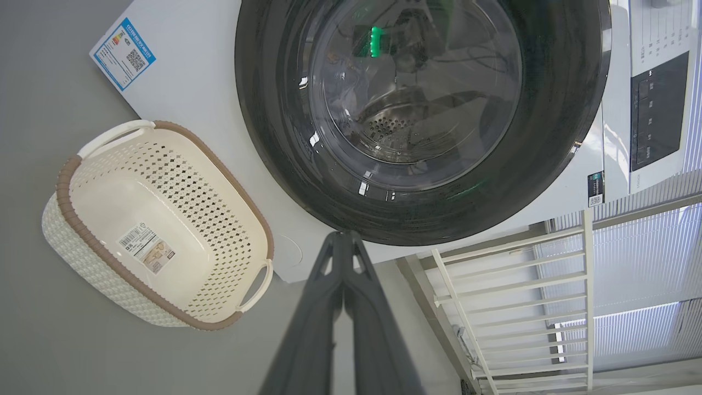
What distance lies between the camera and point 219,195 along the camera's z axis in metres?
0.466

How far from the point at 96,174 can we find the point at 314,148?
12.21 inches

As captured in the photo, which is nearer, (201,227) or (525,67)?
(525,67)

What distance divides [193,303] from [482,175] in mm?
485

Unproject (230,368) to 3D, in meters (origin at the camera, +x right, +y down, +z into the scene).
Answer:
(-0.208, 0.312, 0.467)

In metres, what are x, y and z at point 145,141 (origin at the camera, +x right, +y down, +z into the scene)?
(-0.294, -0.074, 0.383)

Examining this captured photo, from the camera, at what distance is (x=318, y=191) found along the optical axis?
424 mm

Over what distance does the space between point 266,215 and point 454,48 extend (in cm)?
41.8

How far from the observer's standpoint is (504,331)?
1.730 m

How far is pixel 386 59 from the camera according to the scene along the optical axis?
14.18 inches

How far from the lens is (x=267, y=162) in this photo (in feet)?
1.352

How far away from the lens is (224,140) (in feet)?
1.467

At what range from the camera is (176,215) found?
1.571ft

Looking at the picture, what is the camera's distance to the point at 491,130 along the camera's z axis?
36.4 cm

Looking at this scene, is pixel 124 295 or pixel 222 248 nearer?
pixel 124 295

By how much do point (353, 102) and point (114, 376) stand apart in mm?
485

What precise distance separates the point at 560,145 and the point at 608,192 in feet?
0.486

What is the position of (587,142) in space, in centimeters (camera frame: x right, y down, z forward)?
(32.1, -6.8, 34.8)

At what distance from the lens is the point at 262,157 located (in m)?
0.409

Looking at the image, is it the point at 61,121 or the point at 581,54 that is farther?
the point at 61,121

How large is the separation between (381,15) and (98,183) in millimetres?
468
